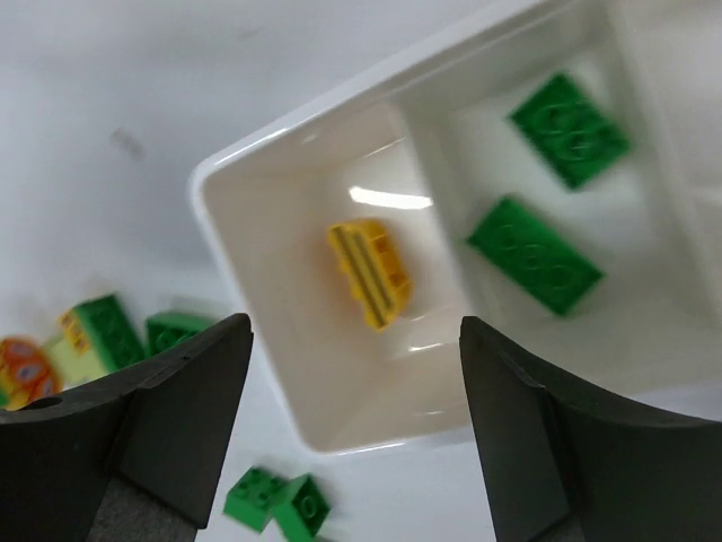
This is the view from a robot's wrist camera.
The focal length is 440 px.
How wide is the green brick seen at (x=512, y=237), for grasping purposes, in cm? 3.1 centimetres
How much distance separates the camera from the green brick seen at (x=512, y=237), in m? 0.229 metres
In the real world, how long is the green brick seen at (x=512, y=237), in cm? 6.3 centimetres
